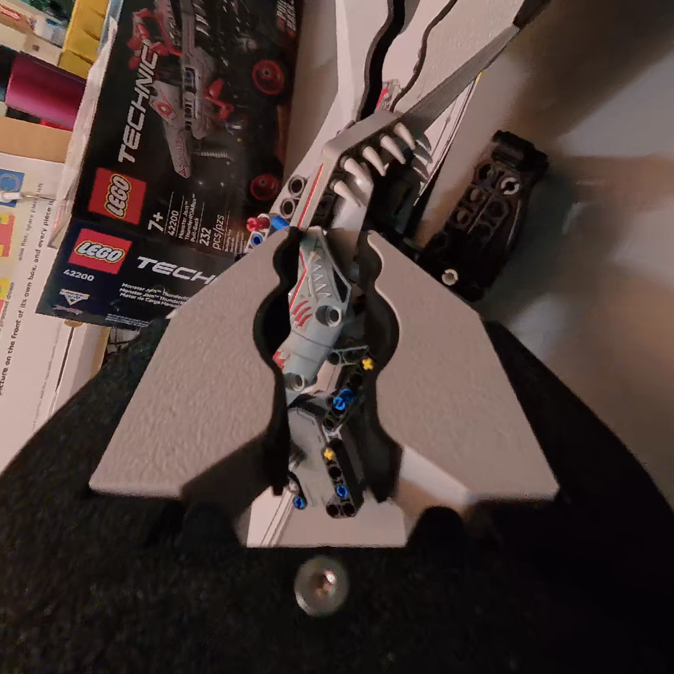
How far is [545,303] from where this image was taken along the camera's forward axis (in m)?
0.172

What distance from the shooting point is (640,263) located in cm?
14.9

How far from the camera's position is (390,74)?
0.844ft

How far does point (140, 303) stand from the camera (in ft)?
1.042

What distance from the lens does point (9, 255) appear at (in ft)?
1.147

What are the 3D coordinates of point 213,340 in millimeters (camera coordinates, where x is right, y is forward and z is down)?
(-26, 91, 0)

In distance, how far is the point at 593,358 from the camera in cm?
15.7

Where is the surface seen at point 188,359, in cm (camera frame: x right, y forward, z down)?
(-2.9, 8.7, 0.3)

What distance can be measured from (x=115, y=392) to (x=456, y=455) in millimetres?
59

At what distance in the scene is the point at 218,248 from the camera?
31.0cm

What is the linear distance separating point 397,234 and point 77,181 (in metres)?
0.211

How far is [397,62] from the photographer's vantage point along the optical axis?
10.01 inches

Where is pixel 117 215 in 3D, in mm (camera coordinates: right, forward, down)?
(-138, 266, -78)

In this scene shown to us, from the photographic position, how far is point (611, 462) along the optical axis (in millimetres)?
72

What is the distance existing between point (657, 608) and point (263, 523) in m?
0.264

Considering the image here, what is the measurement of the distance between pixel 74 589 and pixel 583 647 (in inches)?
2.25
